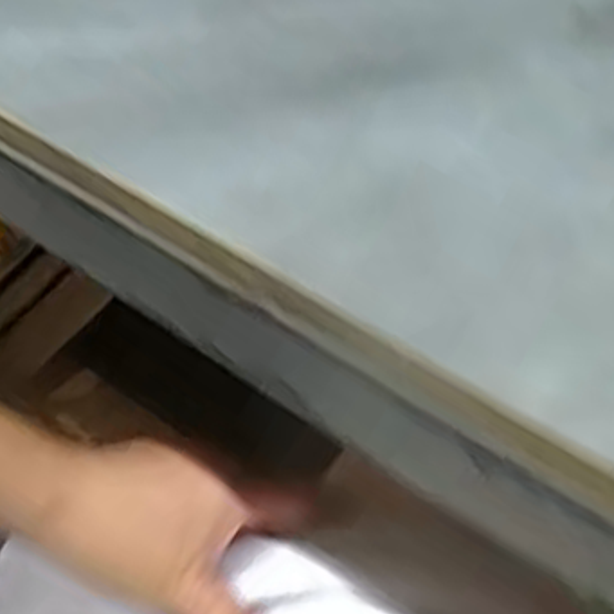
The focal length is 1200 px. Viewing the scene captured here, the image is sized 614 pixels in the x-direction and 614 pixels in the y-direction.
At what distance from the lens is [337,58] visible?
1.152 feet

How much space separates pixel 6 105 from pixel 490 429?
162 mm

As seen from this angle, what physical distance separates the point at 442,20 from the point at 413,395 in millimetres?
142

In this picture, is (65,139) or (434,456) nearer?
(434,456)

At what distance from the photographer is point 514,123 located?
331 mm

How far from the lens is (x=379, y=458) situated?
0.285 metres

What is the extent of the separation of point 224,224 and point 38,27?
0.106 metres

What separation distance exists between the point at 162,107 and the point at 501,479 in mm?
138

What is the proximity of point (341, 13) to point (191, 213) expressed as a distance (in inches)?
4.20

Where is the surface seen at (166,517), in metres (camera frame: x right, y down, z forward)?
(-0.055, 0.082, 0.461)

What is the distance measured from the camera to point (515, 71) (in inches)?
13.69

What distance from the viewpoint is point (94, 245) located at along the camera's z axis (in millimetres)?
324

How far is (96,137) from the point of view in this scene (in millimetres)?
314

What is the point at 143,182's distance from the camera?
0.301 meters

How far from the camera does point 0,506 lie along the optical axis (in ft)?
1.466

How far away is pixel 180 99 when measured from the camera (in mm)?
330

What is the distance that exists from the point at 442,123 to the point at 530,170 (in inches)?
1.13

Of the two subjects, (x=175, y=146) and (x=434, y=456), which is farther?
(x=175, y=146)

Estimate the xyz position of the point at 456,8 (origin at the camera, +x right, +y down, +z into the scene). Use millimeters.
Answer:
(44, -88, 371)

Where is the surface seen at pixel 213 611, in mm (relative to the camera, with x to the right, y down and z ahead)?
(-36, 117, 455)
